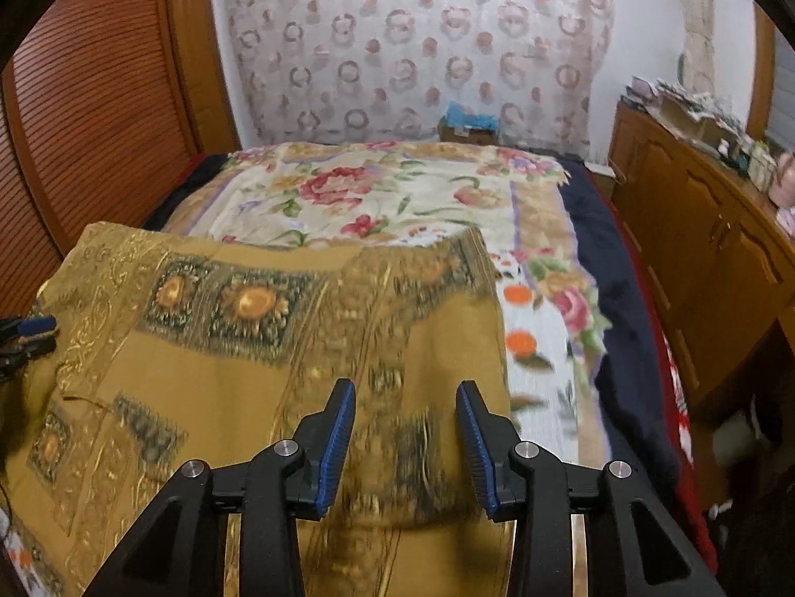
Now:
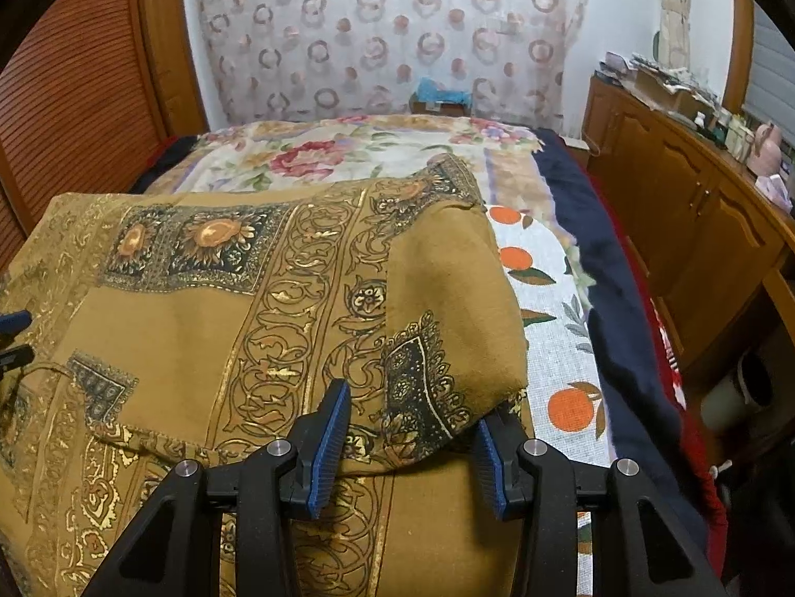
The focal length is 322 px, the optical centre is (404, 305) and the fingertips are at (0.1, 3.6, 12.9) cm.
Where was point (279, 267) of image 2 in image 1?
[313, 344]
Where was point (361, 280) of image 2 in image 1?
[383, 364]
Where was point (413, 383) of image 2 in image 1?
[417, 465]
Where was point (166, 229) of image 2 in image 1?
[204, 288]
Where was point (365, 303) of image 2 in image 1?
[386, 386]
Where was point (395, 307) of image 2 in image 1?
[410, 394]
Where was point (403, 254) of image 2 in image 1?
[420, 343]
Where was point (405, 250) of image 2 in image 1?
[422, 340]
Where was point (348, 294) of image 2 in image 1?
[371, 376]
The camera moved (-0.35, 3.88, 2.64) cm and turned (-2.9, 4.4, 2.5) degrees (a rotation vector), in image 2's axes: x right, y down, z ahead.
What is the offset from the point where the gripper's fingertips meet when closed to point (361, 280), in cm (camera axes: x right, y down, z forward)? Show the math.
Same point in image 1: (383, 364)
Lens distortion: small
Without the rotation = (383, 364) rotated by (2.9, -4.4, -2.5) degrees = (361, 349)
Shift in y = 349 - 280 = 69 px
Pixels from centre = 349 - 305 = 44 px
Depth = (focal length * move down - pixels from centre * move ahead) / shift = (322 * 3.88 - 44 * 2.64) / 69 = (1249.36 - 116.16) / 69 = 1133.2 / 69 = 16.4 cm
Right of the camera = (x - centre x) * depth / focal length = (361 - 404) * 16.4 / 322 = -2.2 cm
Down from the camera = (y - centre y) * depth / focal length = (280 - 305) * 16.4 / 322 = -1.3 cm
From the fingertips = (right, down, depth) - fingertips = (-2.2, -1.3, 16.4) - (0.1, 3.6, 12.9) = (-2.3, -4.9, 3.5) cm
Between the fingers? no
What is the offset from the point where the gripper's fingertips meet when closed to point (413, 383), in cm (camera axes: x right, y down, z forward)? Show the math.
Same point in image 1: (417, 465)
Lens distortion: too large to triangulate
Depth by eye ~ 10.8 cm
Right of the camera = (x - centre x) * depth / focal length = (413 - 404) * 10.8 / 322 = 0.3 cm
Down from the camera = (y - centre y) * depth / focal length = (383 - 305) * 10.8 / 322 = 2.6 cm
From the fingertips = (right, down, depth) - fingertips = (0.3, 2.6, 10.8) - (0.1, 3.6, 12.9) = (0.2, -1.0, -2.1) cm
Between the fingers? maybe
